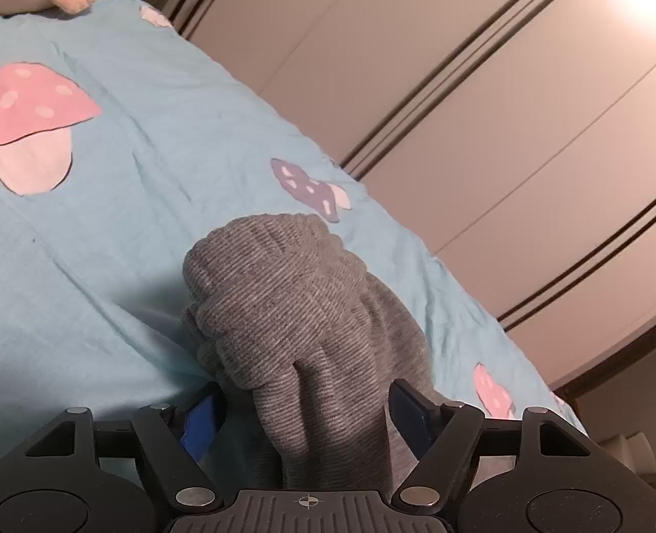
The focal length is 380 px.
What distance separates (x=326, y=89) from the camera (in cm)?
110.1

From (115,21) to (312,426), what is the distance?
48.0cm

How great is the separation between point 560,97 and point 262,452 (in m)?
1.241

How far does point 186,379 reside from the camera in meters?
0.169

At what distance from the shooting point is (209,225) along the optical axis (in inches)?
9.91

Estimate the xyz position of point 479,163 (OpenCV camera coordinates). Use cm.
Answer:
(48.1, -33.1, 111.4)

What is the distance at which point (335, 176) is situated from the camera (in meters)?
0.457

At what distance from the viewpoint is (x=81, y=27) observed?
0.927 ft

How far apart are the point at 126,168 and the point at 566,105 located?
1.211 m

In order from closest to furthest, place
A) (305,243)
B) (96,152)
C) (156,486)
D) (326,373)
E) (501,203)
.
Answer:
(156,486), (326,373), (305,243), (96,152), (501,203)

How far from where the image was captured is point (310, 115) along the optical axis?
3.794 ft

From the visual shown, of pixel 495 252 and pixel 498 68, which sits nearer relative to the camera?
pixel 498 68

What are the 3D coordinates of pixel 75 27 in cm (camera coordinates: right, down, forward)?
(-25.8, -26.1, 27.7)

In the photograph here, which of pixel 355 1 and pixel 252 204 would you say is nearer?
pixel 252 204

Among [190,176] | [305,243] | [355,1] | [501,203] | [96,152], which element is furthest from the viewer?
[501,203]

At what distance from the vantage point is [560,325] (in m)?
1.307

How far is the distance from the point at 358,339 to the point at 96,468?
3.96 inches

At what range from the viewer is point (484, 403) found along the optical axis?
0.357m

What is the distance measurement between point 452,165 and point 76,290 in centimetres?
116.2

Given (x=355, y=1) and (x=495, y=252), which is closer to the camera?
(x=355, y=1)

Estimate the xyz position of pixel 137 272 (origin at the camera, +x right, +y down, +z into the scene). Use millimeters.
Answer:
(-102, 2, 189)

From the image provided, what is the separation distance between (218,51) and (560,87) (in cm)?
108.1

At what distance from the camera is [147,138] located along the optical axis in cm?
25.2
